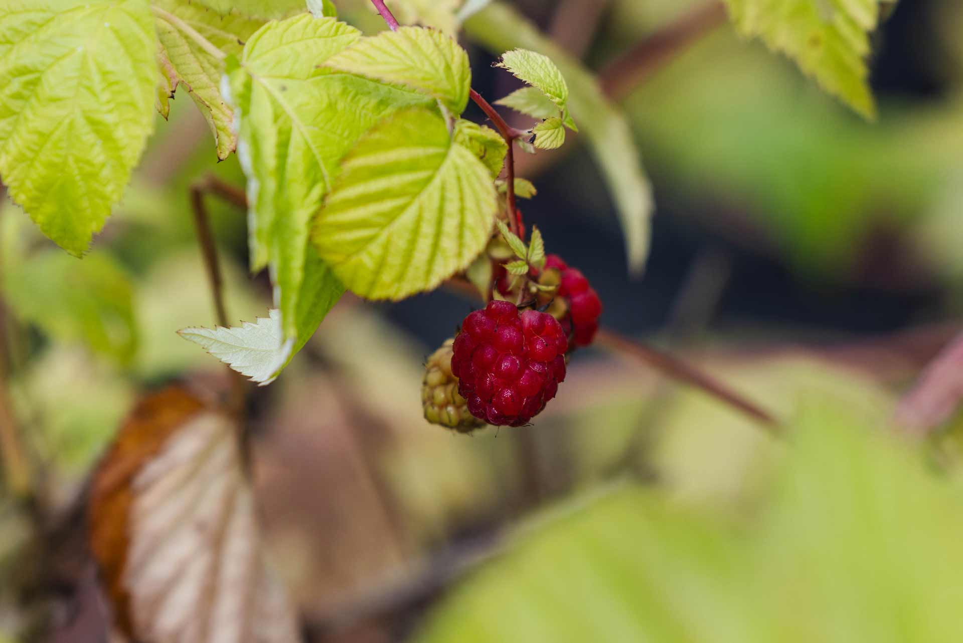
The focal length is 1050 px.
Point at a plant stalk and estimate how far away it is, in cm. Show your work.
Position in the image: (215, 271)
Opposite edges: (203, 180), (242, 444)
Apparent span = √((242 - 203)² + (444 - 180)²) = 267 px
Real span ≈ 5.5 cm
Distance = focal length · real span / apparent span = 1050 · 5.5 / 267 = 21.6 cm
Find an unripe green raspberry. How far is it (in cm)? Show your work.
Position in the image: (445, 393)
Opposite edges: (433, 353), (457, 430)
Apparent span = √((457 - 433)² + (430 - 353)²) = 81 px
Real span ≈ 1.3 cm
Distance = focal length · real span / apparent span = 1050 · 1.3 / 81 = 16.9 cm
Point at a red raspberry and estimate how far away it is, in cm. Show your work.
Position in the image: (508, 363)
Opposite edges: (496, 424), (517, 308)
Apparent span = √((517 - 496)² + (424 - 308)²) = 118 px
Real span ≈ 1.8 cm
Distance = focal length · real span / apparent span = 1050 · 1.8 / 118 = 16.0 cm
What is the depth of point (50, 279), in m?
0.274
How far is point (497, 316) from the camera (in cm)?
15.8
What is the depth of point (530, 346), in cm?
15.7
